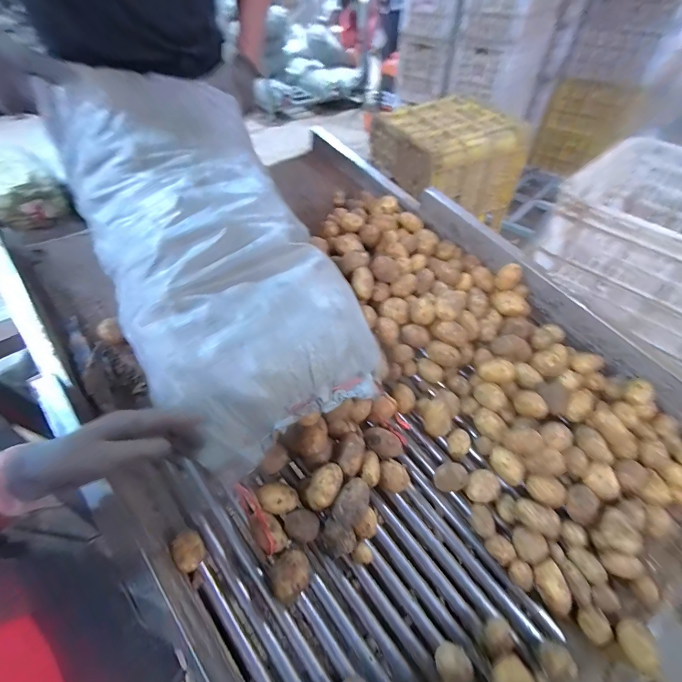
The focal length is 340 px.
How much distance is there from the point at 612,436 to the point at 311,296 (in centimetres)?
53.1

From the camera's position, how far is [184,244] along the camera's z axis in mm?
462

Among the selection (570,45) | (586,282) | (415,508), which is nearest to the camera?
(415,508)

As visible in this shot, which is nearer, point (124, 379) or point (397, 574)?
point (397, 574)

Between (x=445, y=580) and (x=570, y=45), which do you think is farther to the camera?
(x=570, y=45)

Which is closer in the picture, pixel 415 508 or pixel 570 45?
pixel 415 508

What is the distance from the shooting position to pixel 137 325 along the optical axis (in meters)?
0.438

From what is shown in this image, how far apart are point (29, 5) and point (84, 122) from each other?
0.697ft

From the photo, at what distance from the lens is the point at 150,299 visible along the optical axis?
444mm

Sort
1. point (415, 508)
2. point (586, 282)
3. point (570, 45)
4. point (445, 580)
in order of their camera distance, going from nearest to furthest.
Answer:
point (445, 580) < point (415, 508) < point (586, 282) < point (570, 45)

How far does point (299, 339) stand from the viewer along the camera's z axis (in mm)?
470

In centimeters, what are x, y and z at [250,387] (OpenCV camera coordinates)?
(-12.0, 6.1, 44.9)

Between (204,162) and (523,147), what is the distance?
0.819 metres

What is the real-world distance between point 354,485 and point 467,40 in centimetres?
210.5

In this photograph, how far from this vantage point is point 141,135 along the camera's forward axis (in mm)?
513

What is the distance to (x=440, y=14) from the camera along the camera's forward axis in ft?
5.609

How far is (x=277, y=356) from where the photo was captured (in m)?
0.458

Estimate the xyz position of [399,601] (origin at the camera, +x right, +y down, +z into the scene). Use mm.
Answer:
(83, 368, 481)

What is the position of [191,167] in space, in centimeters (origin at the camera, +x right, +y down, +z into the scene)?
(-22.2, -25.7, 50.7)

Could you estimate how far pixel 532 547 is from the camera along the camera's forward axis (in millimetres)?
466

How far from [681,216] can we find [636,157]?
155 millimetres

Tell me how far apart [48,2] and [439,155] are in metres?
0.778

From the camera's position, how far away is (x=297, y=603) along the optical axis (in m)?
0.439
